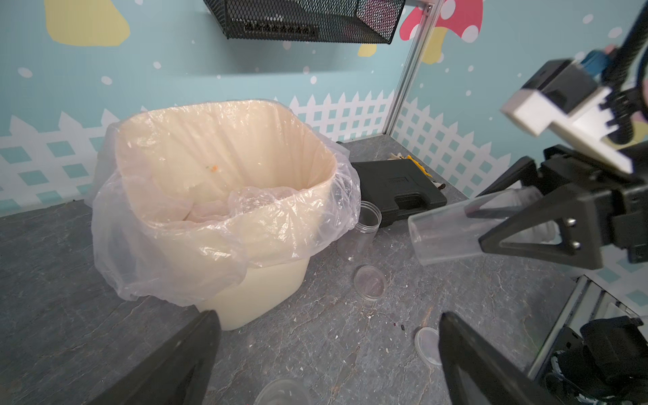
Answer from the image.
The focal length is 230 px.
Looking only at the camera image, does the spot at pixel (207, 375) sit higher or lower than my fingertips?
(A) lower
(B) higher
A
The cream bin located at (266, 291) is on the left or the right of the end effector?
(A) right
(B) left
B
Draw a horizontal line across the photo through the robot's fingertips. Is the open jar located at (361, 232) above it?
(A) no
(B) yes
B
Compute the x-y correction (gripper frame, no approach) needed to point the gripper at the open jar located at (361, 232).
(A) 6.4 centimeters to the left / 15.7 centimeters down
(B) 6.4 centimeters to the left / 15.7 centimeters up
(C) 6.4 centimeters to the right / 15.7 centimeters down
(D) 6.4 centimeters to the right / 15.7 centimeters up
C
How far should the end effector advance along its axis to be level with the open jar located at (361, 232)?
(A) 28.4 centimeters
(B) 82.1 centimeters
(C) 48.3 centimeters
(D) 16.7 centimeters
A
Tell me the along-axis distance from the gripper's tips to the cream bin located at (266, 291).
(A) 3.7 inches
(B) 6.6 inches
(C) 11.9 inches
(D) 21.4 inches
B
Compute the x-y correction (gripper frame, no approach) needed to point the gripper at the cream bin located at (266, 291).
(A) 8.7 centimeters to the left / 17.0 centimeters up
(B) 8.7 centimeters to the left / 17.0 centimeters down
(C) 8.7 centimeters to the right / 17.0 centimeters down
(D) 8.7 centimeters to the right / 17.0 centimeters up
B
